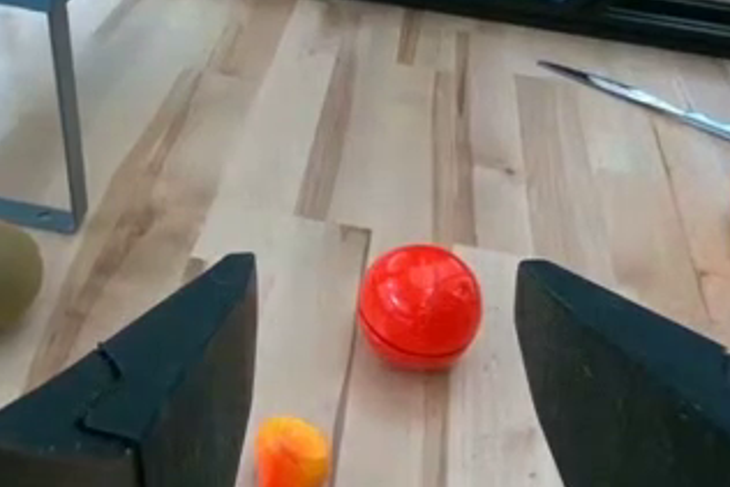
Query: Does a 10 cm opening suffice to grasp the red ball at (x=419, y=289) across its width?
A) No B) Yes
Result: B
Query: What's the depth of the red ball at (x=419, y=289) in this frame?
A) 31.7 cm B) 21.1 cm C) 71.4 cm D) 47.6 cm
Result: A
